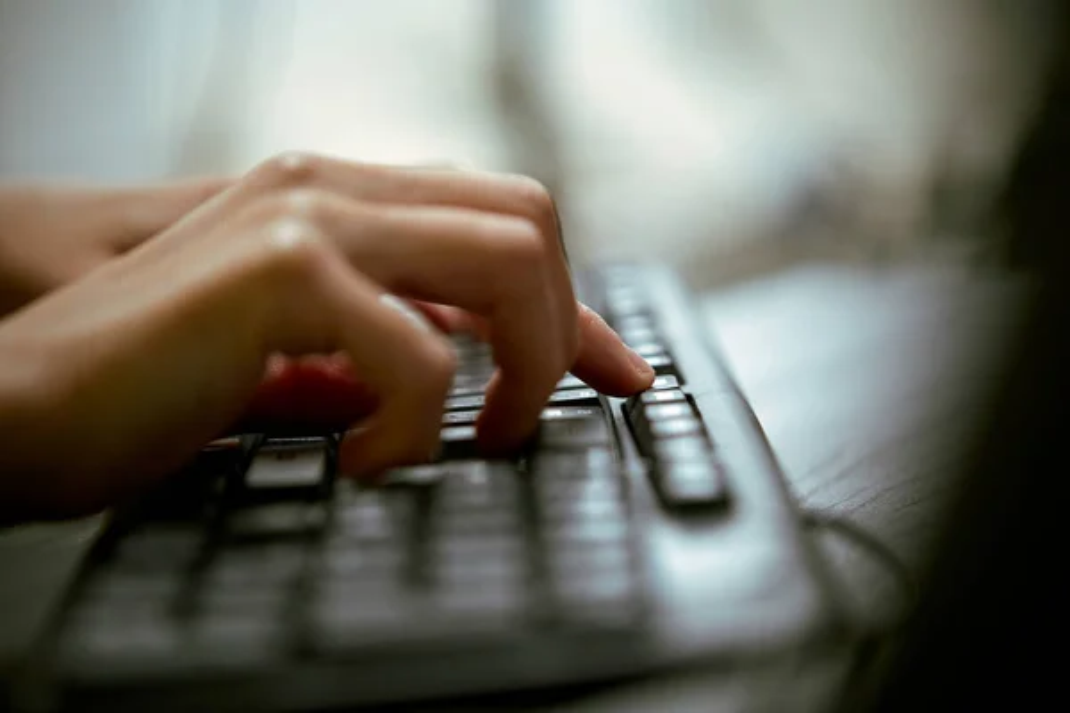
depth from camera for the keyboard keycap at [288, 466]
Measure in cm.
36.7cm
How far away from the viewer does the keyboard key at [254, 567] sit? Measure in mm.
331mm
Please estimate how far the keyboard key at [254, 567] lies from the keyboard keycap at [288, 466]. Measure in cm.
4.0cm
